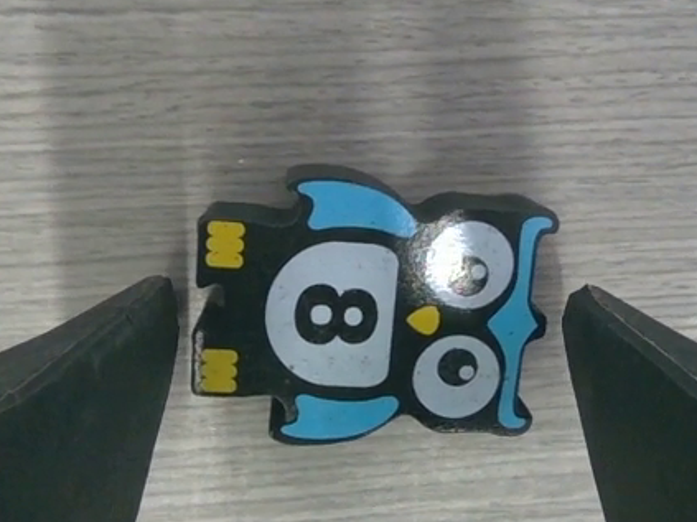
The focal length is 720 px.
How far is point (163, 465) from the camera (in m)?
0.157
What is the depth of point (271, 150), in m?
0.148
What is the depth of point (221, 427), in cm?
15.7
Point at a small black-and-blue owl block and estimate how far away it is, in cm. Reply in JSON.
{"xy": [368, 321], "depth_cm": 13.6}
